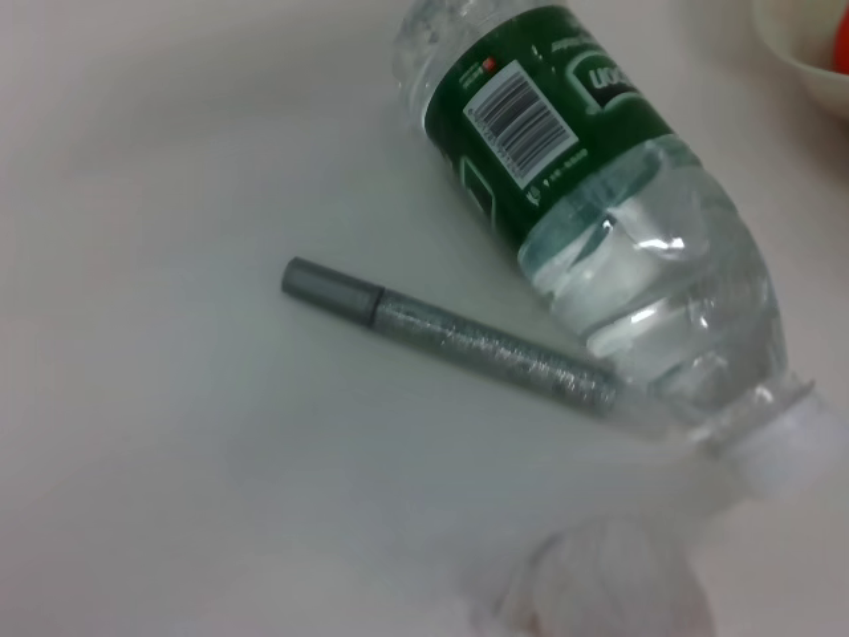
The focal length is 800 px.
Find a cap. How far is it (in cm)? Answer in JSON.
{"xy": [788, 451], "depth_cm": 20.8}
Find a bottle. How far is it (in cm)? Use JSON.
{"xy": [644, 259], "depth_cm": 21.4}
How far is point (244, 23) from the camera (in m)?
0.299
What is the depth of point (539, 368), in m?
0.248
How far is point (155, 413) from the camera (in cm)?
24.8
